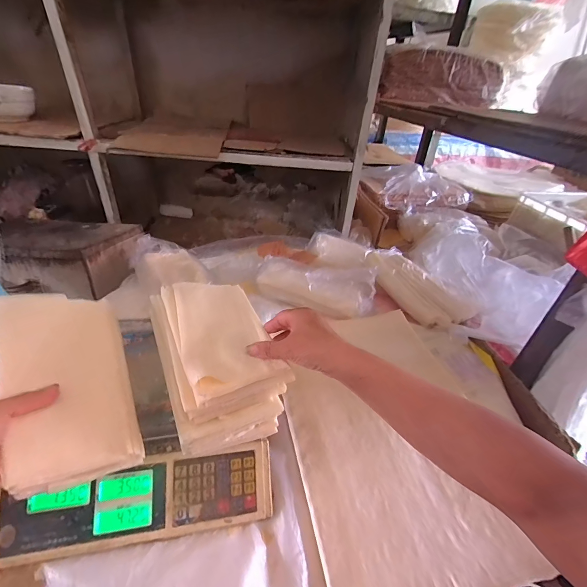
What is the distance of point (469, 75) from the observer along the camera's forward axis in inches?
41.61

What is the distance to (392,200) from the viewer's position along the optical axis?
47.88 inches

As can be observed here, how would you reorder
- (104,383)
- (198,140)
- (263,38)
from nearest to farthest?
1. (104,383)
2. (198,140)
3. (263,38)

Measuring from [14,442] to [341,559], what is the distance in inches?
15.20

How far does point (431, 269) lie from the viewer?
828 millimetres

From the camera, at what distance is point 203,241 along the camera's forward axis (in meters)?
1.173

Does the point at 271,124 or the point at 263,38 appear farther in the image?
the point at 271,124

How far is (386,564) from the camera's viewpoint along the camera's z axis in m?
0.390

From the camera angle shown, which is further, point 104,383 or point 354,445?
point 354,445

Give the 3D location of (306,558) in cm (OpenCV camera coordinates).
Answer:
(1.6, 33.4, 39.5)

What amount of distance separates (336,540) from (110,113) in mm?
1385

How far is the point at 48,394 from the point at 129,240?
627 millimetres

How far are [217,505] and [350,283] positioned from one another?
50.4 centimetres

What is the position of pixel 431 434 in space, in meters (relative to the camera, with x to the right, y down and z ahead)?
(0.134, 0.137, 0.304)

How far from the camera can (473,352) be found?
69.0 centimetres

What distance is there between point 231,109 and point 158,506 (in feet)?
3.919

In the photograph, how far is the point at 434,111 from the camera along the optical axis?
72.5 centimetres

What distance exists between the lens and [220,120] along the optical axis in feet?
3.797

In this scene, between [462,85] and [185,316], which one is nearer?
[185,316]

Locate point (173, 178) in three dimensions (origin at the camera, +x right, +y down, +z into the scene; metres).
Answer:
(-0.490, -0.469, 1.281)

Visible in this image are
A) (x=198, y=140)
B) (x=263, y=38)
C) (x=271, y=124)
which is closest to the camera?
(x=198, y=140)

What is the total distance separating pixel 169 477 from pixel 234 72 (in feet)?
3.918

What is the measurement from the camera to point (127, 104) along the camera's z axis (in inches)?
42.91
